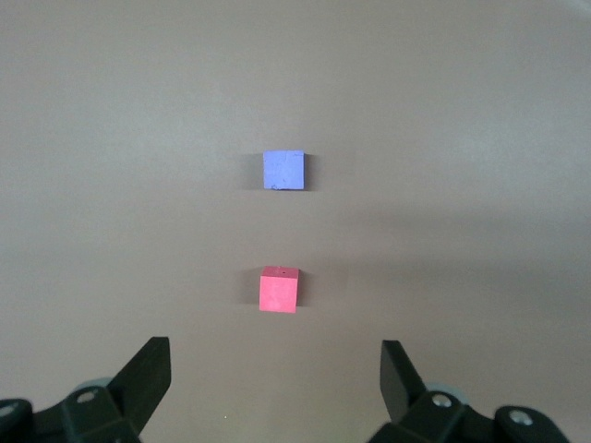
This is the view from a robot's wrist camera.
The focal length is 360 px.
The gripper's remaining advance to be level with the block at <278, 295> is 41 cm.
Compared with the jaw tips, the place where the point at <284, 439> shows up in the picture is lower.
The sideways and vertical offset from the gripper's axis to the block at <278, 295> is 2 cm left and 9 cm down.
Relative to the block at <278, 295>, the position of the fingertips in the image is lower.
